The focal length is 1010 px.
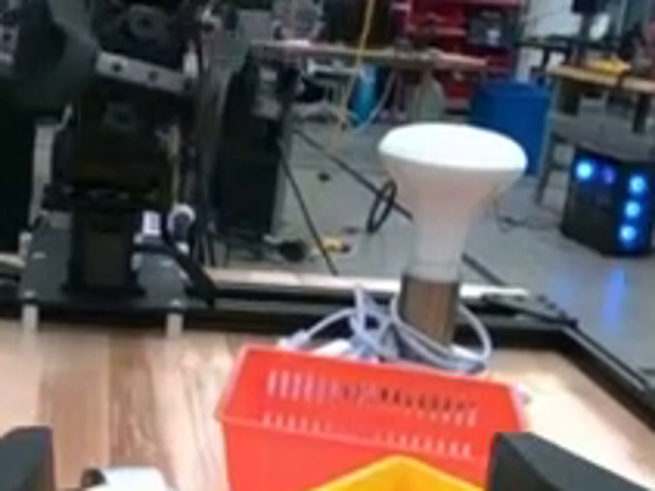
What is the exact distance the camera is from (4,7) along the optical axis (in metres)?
0.525

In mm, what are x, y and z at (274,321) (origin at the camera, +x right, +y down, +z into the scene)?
(-43, 59, 780)

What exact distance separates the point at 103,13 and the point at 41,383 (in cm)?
23.2

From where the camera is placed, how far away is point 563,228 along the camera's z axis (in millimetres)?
4621

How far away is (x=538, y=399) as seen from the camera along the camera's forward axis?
721 mm

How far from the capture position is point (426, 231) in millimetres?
690

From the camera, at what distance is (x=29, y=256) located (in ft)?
2.562

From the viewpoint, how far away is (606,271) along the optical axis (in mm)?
4084

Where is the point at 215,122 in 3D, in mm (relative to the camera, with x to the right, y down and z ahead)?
(-60, -64, 530)

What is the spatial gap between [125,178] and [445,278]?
23.5 centimetres

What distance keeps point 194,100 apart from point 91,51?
7.1 centimetres

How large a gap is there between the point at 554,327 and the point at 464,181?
22.2 cm

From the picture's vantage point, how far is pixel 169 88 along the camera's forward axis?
55.6 centimetres

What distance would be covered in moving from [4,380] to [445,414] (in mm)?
272

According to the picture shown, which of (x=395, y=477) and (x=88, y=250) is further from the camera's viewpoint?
(x=88, y=250)

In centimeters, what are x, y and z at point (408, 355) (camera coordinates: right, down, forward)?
(5.2, 7.5, 69.4)

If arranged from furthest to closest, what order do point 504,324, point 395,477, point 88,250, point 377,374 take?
point 504,324 > point 88,250 > point 377,374 > point 395,477

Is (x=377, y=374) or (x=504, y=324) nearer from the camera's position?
(x=377, y=374)

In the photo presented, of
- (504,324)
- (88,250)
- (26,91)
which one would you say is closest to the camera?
(26,91)

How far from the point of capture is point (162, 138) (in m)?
0.712

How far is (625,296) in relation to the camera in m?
3.806

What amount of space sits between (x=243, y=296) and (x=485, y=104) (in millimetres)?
3812
